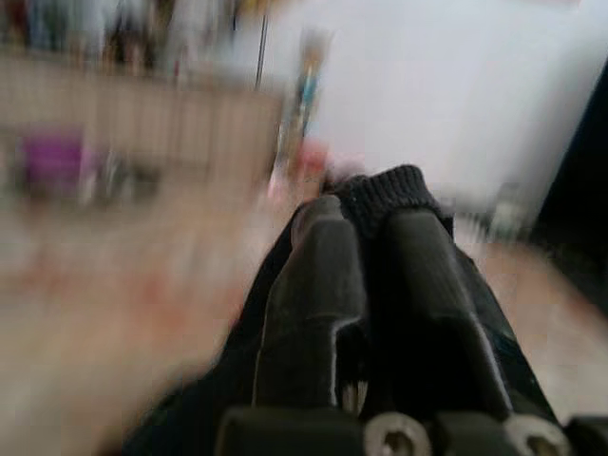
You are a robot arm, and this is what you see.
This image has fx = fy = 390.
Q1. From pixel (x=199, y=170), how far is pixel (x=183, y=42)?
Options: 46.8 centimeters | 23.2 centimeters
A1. 46.8 centimeters

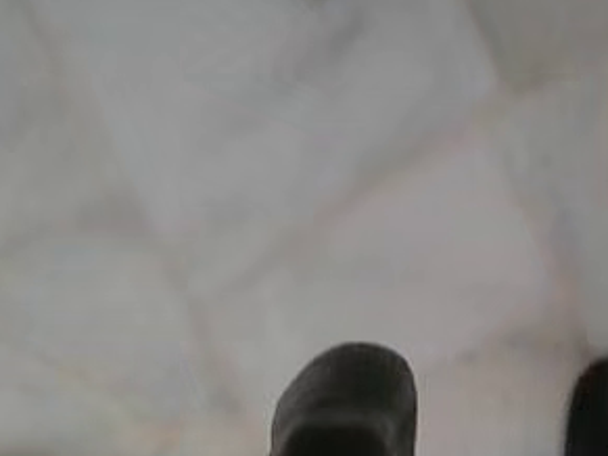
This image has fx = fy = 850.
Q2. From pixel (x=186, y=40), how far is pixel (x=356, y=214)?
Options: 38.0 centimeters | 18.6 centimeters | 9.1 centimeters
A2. 18.6 centimeters

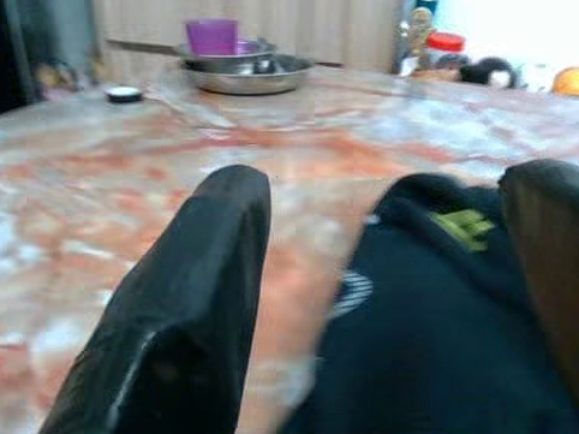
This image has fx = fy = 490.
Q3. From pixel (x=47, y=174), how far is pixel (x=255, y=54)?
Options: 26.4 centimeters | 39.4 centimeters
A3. 39.4 centimeters

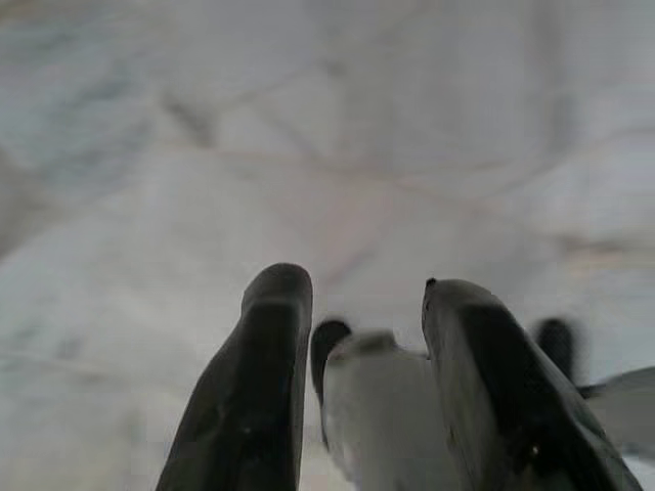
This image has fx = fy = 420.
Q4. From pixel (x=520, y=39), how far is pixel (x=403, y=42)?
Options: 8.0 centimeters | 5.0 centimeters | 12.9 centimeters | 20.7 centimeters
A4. 20.7 centimeters

